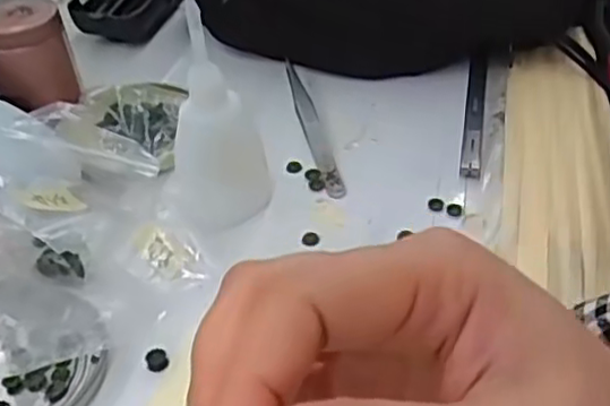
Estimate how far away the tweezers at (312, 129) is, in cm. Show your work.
Opposite edges: (287, 61), (337, 199)
True size parallel to the image plane ≈ 8.5 cm
Size in the image = sqrt((337 - 287)^2 + (199 - 61)^2) = 147 px
Focal length ≈ 740 px
Depth = focal length * true size / size in the image = 740 * 8.5 / 147 = 42.8 cm
